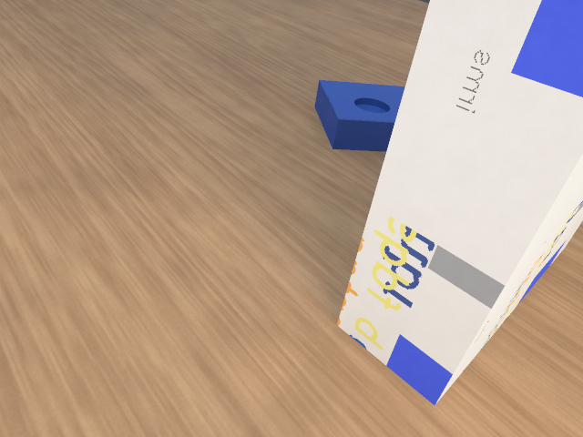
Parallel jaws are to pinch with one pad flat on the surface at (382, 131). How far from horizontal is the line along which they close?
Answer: 0 deg.
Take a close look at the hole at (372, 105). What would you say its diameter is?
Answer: 20 mm.
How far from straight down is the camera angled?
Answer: 54 deg.
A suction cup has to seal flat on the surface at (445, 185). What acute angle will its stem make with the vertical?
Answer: 90 deg.
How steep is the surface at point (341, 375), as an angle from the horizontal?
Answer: 0 deg.
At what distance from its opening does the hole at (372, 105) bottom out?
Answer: 4 mm.
